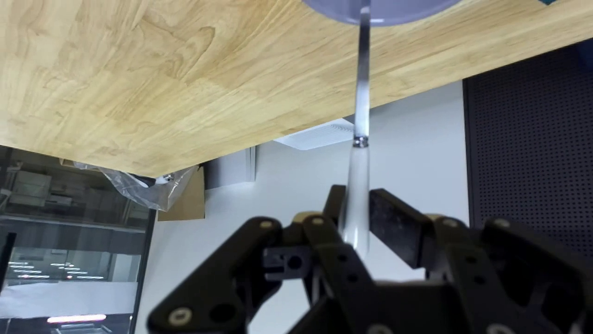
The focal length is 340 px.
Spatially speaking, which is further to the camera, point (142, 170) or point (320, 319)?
point (142, 170)

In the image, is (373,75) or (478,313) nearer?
(478,313)

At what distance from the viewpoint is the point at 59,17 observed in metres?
0.376

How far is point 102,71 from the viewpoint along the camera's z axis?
0.483m

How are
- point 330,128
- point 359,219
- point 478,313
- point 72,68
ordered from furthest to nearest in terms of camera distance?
point 330,128 → point 72,68 → point 359,219 → point 478,313

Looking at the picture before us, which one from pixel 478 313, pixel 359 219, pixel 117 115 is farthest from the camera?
pixel 117 115

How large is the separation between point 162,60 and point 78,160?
2.438 ft

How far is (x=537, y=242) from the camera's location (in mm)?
110

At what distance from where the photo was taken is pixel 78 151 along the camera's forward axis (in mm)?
902

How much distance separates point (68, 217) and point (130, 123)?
4738 millimetres

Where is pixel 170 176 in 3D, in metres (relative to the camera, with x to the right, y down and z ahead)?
(-0.790, 0.051, 2.108)

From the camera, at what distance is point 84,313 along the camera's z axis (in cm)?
223.4

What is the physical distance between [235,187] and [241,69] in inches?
54.67

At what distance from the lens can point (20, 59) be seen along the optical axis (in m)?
0.469

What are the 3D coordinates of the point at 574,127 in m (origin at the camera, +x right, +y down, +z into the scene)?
(0.629, -0.093, 0.773)

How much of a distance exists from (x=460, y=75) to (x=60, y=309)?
2627 mm

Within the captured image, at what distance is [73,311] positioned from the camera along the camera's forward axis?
7.218 ft

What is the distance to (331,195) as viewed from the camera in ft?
0.523

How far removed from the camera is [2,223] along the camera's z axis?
13.586 feet

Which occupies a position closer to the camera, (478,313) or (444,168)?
(478,313)

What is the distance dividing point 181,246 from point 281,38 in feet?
6.481

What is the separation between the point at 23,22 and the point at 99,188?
5.042m

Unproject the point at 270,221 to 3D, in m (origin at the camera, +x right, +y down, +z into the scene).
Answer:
(-0.010, 0.019, 0.125)
